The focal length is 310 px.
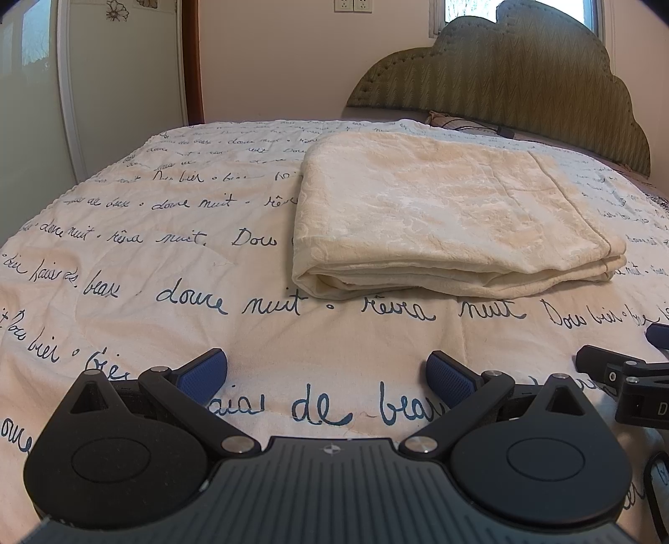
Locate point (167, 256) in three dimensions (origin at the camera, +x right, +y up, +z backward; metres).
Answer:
(-0.118, 0.019, -0.206)

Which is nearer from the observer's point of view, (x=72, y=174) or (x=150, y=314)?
(x=150, y=314)

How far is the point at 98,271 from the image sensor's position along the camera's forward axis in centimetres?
18.7

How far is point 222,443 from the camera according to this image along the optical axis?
6.1cm

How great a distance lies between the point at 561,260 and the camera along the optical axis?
174mm

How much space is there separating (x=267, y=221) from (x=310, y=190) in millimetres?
58

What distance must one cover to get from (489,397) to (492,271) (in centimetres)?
10.9

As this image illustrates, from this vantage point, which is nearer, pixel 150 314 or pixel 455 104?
pixel 150 314

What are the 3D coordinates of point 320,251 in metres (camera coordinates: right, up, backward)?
(-0.005, 0.016, -0.161)

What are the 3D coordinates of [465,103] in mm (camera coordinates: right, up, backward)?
(644, 853, -1216)

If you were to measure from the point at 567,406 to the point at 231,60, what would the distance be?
1.647 meters

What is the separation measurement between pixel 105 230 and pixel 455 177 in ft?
1.080

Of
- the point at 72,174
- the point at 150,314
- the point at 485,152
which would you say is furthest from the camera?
the point at 72,174

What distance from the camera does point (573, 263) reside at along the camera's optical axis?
0.571 feet

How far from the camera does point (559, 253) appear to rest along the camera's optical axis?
0.583ft

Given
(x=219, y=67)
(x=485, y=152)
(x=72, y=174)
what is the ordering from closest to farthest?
(x=485, y=152), (x=72, y=174), (x=219, y=67)

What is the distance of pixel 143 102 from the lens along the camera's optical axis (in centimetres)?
90.4

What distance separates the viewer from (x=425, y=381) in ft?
0.440

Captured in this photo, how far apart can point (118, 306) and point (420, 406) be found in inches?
7.07

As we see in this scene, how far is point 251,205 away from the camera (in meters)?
0.273

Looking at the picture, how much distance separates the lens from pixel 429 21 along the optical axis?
1.026 m

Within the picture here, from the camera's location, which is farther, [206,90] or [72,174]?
[206,90]

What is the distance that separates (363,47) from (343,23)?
0.156 m
